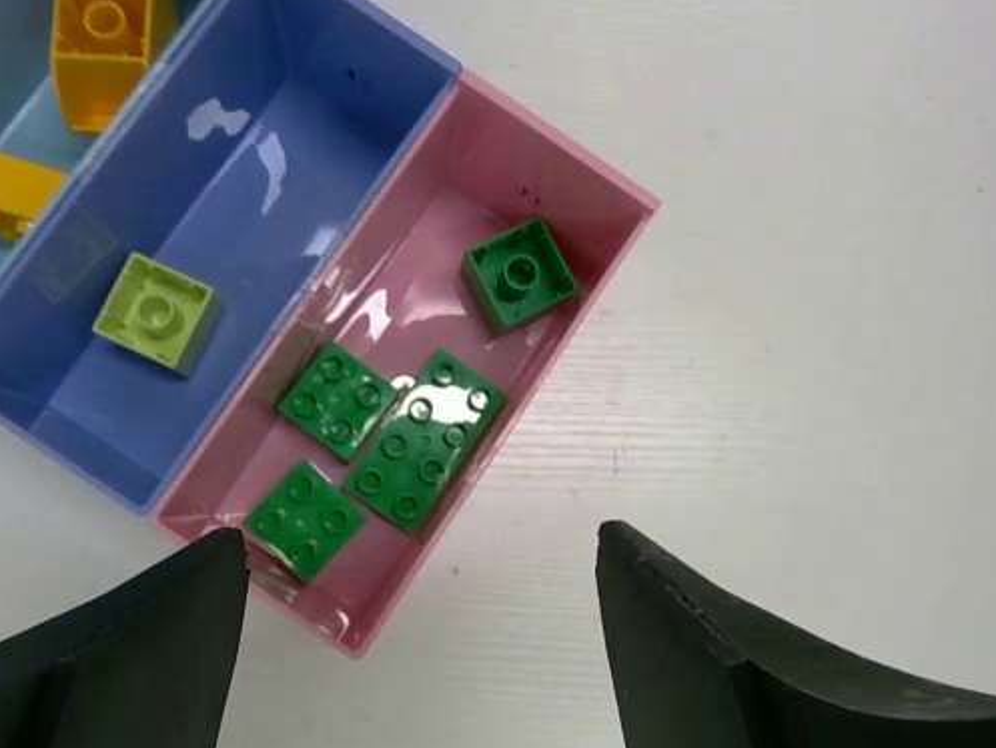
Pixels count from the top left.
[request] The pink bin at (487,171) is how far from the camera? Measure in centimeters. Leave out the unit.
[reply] 28.3
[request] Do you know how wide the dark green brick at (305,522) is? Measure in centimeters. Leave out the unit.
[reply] 3.1
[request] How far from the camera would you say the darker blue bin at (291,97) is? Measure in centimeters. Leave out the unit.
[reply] 31.0
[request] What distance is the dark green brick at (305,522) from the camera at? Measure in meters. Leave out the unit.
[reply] 0.277
